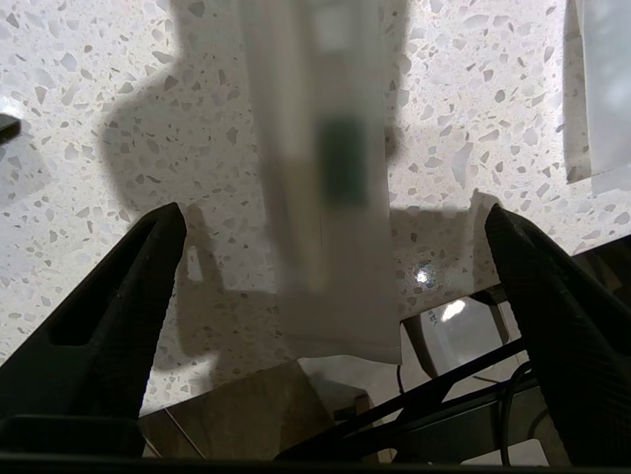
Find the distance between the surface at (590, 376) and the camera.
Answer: 7.6 centimetres
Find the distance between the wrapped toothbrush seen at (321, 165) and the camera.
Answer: 13.1 centimetres
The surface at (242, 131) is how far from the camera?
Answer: 12.9 centimetres
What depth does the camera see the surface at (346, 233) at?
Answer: 14.1 centimetres
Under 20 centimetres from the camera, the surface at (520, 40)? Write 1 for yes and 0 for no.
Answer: 1
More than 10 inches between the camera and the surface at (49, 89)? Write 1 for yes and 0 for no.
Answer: 0
